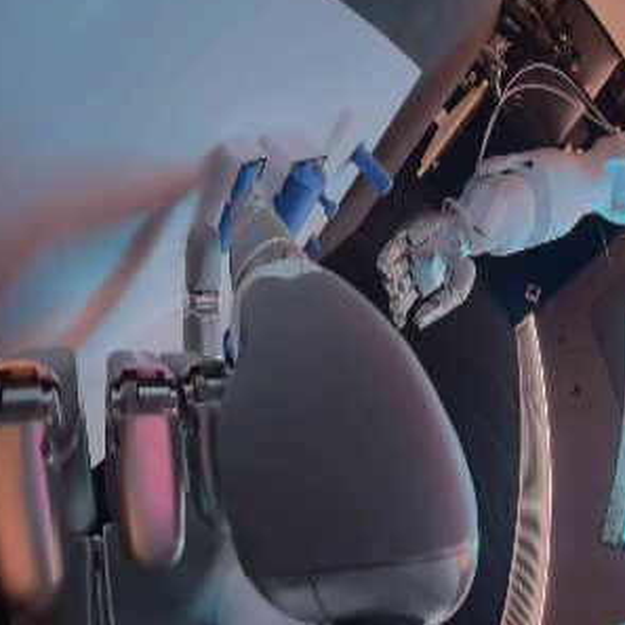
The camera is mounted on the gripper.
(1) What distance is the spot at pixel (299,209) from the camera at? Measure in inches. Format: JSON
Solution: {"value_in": 6.2}
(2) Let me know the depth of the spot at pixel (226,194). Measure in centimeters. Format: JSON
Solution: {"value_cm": 12.5}
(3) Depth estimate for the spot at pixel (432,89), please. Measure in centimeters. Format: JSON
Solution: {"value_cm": 37.7}
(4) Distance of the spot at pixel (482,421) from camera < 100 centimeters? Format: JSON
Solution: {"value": false}
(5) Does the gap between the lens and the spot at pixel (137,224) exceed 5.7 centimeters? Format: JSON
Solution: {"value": true}
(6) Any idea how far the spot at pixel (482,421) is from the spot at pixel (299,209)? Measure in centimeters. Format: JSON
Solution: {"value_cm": 192.6}
